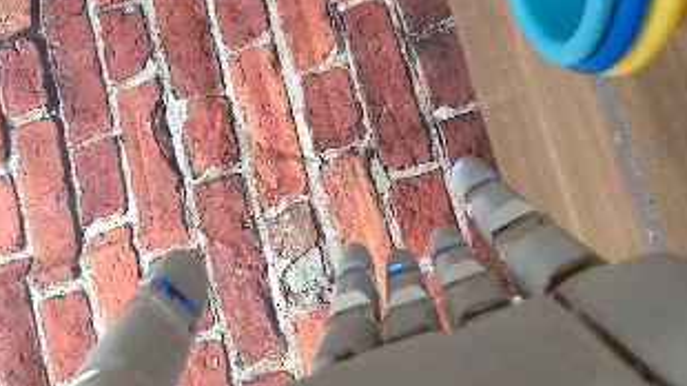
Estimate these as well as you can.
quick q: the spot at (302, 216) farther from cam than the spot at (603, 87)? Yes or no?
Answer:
Yes
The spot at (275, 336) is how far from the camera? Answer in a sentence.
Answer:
The photo places the spot at (275, 336) at a depth of 528 millimetres.
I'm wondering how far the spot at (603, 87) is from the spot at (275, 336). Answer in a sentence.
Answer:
From the spot at (275, 336) to the spot at (603, 87) it is 394 millimetres.
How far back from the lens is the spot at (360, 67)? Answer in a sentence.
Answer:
From where the picture was taken, the spot at (360, 67) is about 560 millimetres away.
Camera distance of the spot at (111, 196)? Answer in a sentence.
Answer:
The spot at (111, 196) lies at roughly 570 millimetres from the camera.
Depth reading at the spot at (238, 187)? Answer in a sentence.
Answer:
The distance between the lens and the spot at (238, 187) is 552 millimetres.
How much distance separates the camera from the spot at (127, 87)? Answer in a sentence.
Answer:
Relative to the camera, the spot at (127, 87) sits at a depth of 590 millimetres.
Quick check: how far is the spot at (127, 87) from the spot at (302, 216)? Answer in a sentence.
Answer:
The 3D distance between the spot at (127, 87) and the spot at (302, 216) comes to 259 millimetres.
